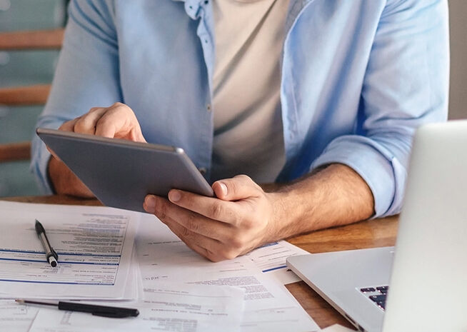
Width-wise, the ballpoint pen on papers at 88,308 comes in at 0.9 centimetres.
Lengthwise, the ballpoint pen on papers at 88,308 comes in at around 13.6 centimetres.
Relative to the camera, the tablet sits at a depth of 109.5 centimetres.
